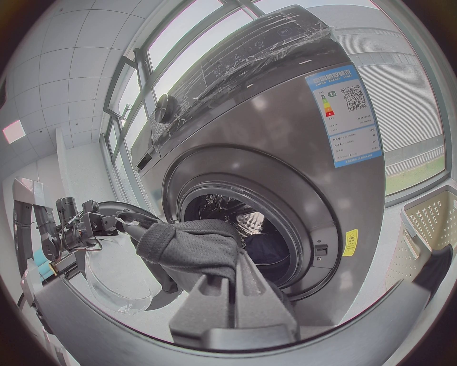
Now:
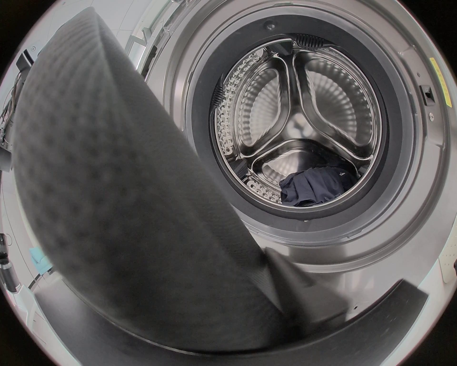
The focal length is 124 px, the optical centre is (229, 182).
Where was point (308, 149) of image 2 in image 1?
hidden
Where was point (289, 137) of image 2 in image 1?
hidden
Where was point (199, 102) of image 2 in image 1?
[188, 210]
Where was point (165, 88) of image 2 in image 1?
[163, 192]
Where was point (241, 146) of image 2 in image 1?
[220, 201]
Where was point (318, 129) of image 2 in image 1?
hidden
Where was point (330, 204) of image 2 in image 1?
[267, 266]
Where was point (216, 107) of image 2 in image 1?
[199, 204]
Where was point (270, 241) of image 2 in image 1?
hidden
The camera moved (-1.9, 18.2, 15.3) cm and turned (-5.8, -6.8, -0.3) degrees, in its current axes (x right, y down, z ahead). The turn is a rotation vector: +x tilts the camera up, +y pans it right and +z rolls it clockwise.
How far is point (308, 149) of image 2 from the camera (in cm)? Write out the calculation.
Same point in image 1: hidden, so can't triangulate
Depth by eye ≈ 34.5 cm
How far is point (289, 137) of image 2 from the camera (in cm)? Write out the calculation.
Same point in image 1: hidden, so can't triangulate
Depth by eye ≈ 36.0 cm
